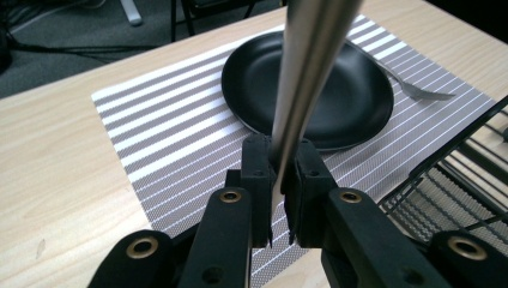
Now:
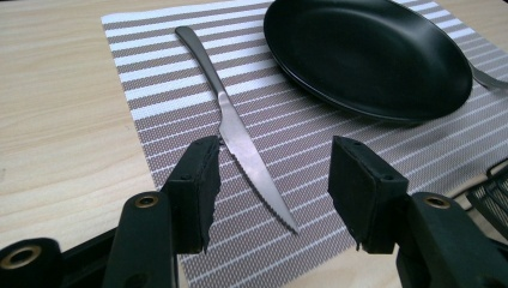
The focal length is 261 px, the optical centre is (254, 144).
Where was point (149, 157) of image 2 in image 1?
[147, 211]
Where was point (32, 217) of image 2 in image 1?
[72, 272]
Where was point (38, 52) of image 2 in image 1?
[48, 137]
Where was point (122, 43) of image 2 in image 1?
[112, 116]
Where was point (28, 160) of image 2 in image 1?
[59, 229]
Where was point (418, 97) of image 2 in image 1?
[353, 122]
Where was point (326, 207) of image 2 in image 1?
[283, 227]
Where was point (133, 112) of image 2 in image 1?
[129, 175]
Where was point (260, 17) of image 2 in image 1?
[221, 68]
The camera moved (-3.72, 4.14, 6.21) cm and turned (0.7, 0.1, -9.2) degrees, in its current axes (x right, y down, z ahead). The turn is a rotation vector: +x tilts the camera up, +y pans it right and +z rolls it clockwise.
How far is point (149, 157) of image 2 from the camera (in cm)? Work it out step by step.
In image 1: (147, 211)
Lens distortion: small
With the camera's turn undone = (147, 211) rotated by (-0.7, -0.1, 9.2) degrees = (137, 196)
Parallax in y = 196 − 157 = 39 px
Pixels from centre = 196 − 144 = 52 px
Depth = (focal length × move down − pixels from centre × move ahead) ÷ parallax = (261 × 4.14 − 52 × 6.21) ÷ 39 = (1080.54 − 322.92) ÷ 39 = 757.62 ÷ 39 = 19.4 cm
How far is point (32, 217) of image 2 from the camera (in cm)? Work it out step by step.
In image 1: (72, 272)
Lens distortion: small
With the camera's turn undone = (72, 272) rotated by (-0.7, -0.1, 9.2) degrees = (52, 245)
Parallax in y = 245 − 217 = 28 px
Pixels from centre = 245 − 144 = 101 px
Depth = (focal length × move down − pixels from centre × move ahead) ÷ parallax = (261 × 4.14 − 101 × 6.21) ÷ 28 = (1080.54 − 627.21) ÷ 28 = 453.33 ÷ 28 = 16.2 cm
